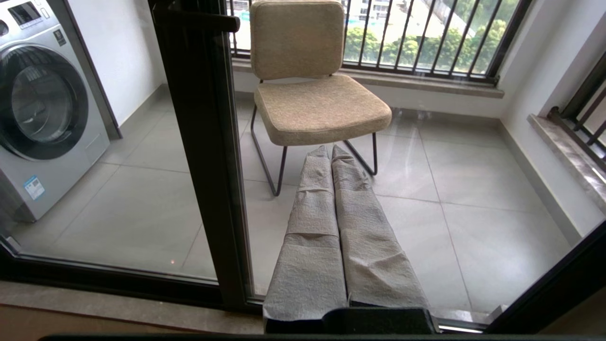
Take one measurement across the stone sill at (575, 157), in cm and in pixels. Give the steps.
Real span ~ 13.0 cm
Endpoints: (564, 167), (583, 151)
Span in the image = sqrt((583 - 564)**2 + (167 - 151)**2) = 25 px
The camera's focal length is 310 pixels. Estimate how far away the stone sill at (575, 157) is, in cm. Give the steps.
Depth = focal length * real span / span in the image = 310 * 13.0 / 25 = 161.2 cm
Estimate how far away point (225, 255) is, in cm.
89.1
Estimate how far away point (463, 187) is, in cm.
175.7
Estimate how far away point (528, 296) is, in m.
0.825
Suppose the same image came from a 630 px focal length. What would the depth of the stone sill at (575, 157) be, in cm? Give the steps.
Depth = focal length * real span / span in the image = 630 * 13.0 / 25 = 327.6 cm
